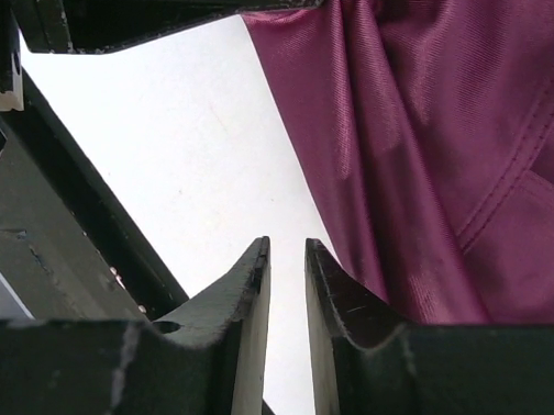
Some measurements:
How far is the napkin near (484, 96) from the spot at pixel (179, 58) in centimetres?
12.7
Find the depth of the napkin near (484, 96). Answer in centimetres.
14.0
What distance is the spot at pixel (179, 58) from the camera at in centimetres?
19.3
Range to the spot at pixel (509, 187) in centimetres?
14.9
Determine whether the spot at pixel (39, 224) is positioned at a distance of less than 20 centimeters from the camera.
No.
What's the camera depth reading for the spot at pixel (399, 244) in centimetres?
17.2
For the log: distance between the spot at pixel (363, 249) and the spot at pixel (308, 114) in centimetres?
5.9
How far is the spot at pixel (308, 114) from where the picture was taken in centimetres?
17.0
